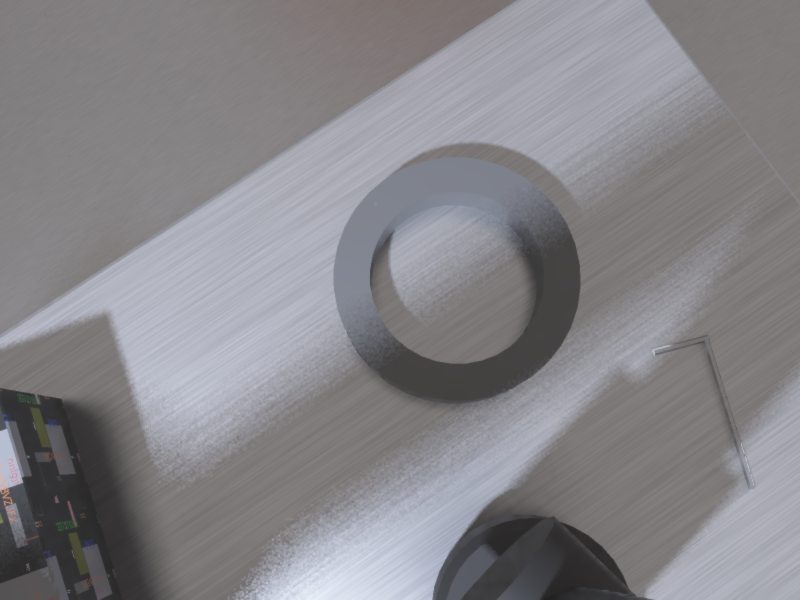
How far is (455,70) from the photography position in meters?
0.48

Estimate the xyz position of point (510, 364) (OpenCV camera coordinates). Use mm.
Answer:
(47, 28, 437)

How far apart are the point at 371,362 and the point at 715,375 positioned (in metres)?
0.16

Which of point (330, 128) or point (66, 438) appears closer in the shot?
point (66, 438)

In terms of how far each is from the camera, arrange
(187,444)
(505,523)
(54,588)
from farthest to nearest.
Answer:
1. (187,444)
2. (505,523)
3. (54,588)

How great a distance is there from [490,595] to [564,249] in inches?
6.76

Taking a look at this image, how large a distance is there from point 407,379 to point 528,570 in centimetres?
13.5

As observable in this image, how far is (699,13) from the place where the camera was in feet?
4.27

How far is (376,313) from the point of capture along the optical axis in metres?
0.44

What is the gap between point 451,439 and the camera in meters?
0.46

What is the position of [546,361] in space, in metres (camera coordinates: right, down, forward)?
(0.063, 0.026, 0.437)

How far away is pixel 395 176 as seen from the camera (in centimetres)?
45.0

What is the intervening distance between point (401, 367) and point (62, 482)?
0.15 meters

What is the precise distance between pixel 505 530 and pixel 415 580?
55mm

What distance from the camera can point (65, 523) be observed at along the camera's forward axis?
406 mm

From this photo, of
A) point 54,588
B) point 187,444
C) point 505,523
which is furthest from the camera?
point 187,444

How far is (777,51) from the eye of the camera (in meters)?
1.29

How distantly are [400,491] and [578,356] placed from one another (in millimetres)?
101

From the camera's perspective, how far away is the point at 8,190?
1.26 m

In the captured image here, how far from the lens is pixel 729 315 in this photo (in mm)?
465

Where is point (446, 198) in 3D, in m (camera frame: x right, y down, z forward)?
(0.021, -0.046, 0.460)

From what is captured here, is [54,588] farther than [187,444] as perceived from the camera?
No
